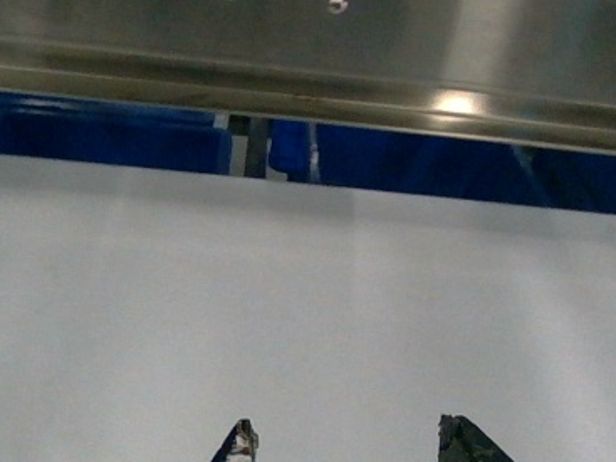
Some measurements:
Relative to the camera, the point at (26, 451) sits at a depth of 32cm.
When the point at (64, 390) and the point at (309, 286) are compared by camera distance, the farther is the point at (309, 286).
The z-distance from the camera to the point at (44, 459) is 32cm.
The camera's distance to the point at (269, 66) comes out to 40cm.
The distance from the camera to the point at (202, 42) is 39cm.
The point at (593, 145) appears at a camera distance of 44cm.
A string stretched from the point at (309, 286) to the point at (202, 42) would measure 16cm.
